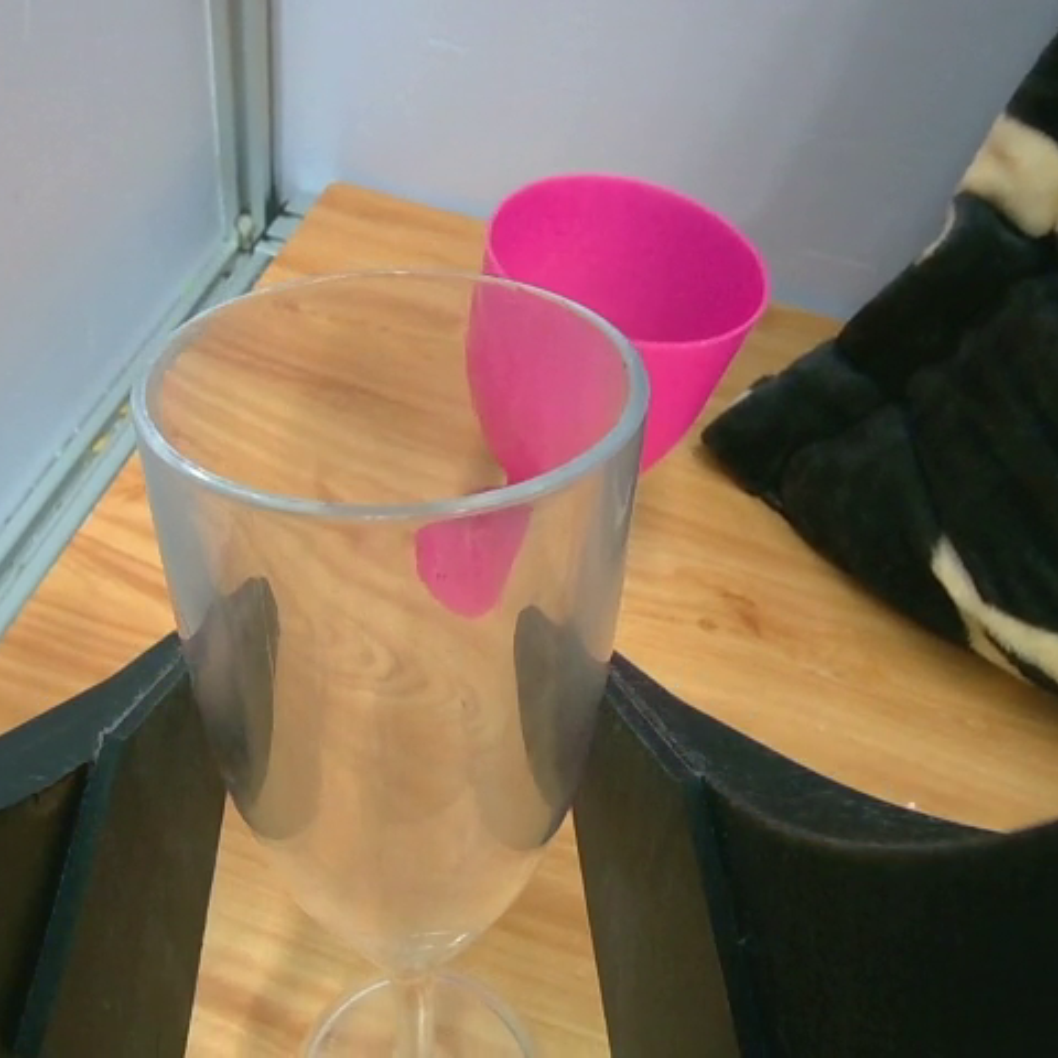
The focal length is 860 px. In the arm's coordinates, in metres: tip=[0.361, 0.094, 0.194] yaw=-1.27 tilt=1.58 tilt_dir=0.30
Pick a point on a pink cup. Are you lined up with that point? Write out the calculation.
Pink cup: at (635, 252)
Spot straight below the gripper: (356, 939)
Offset right in the picture ≈ 0.076 m
Offset up in the picture ≈ 0.178 m
Picture right, in the arm's axes = (cos(yaw), sin(yaw)) = (cos(-1.27), sin(-1.27)) = (0.296, -0.955)
Picture up, in the arm's axes = (-sin(yaw), cos(yaw)) = (0.955, 0.296)
Move = offset right · picture right + offset up · picture up = 0.076 · (0.296, -0.955) + 0.178 · (0.955, 0.296) = (0.192, -0.020) m
Goal = tip + move = (0.361, 0.094) + (0.192, -0.020) = (0.553, 0.074) m
Length of the move = √(0.192² + (-0.020)²) = 0.193 m
Lined up (within 0.02 m)? 0.193 ≥ 0.02, so no
